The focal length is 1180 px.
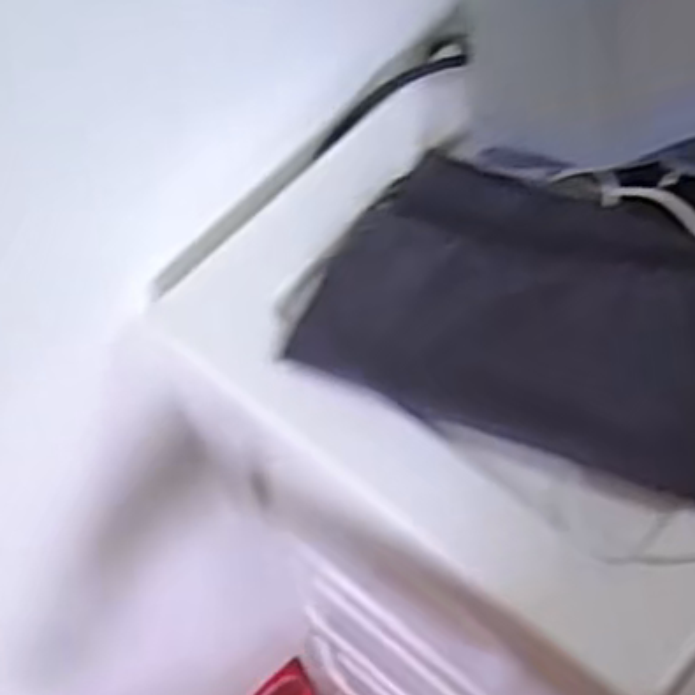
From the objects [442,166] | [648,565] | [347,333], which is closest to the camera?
[648,565]

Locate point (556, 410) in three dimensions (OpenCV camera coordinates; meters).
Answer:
(0.093, 0.028, 0.520)

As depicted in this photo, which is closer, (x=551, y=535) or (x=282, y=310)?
(x=551, y=535)

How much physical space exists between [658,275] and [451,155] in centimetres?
12.8

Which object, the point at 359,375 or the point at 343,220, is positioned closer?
the point at 359,375

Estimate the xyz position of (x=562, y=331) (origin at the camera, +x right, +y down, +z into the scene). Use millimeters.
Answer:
(98, -7, 534)

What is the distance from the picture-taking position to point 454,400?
0.528 meters

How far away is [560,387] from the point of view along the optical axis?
0.524 metres

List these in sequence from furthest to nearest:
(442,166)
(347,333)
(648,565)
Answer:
(442,166) → (347,333) → (648,565)

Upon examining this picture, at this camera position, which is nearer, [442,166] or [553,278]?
[553,278]

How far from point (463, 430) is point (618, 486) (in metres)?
0.072

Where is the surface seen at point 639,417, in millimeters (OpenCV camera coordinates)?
(129, 31, 512)

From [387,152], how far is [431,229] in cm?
6.7

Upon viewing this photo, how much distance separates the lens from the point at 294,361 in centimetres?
54.3

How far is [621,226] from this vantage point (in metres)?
0.558

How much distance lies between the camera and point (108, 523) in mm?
681

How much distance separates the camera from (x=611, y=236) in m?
0.554

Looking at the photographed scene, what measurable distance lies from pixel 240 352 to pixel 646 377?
18.6cm

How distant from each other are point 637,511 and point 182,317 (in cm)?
23.5

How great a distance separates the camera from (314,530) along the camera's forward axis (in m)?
0.662

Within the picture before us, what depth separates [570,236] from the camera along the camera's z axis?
557 millimetres

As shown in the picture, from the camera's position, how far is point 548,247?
554 mm

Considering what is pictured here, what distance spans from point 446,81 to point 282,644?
22.27 inches
